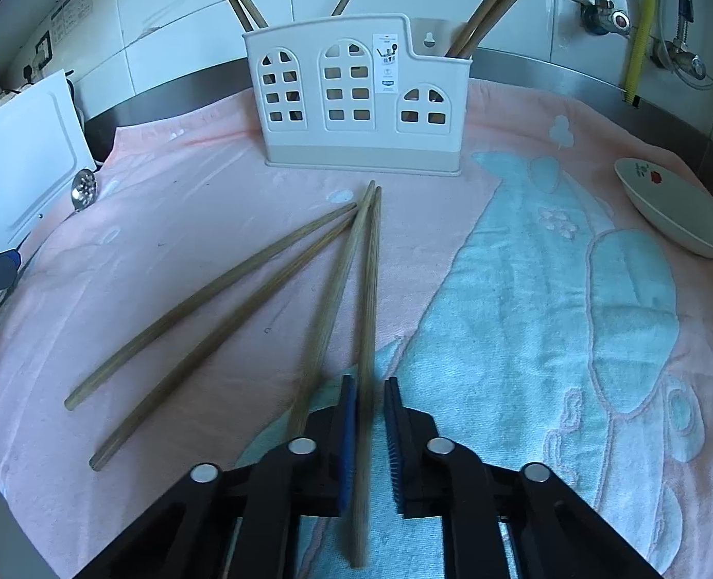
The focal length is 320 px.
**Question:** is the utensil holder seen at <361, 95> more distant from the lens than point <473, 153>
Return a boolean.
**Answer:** False

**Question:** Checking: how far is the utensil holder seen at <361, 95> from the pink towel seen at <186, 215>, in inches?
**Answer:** 7.0 inches

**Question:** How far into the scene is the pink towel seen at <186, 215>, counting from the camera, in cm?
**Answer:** 24.5 centimetres

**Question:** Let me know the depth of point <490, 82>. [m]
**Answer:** 0.292 metres

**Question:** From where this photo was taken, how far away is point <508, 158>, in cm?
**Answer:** 29.3 centimetres

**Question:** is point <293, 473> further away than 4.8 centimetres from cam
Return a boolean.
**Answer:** True

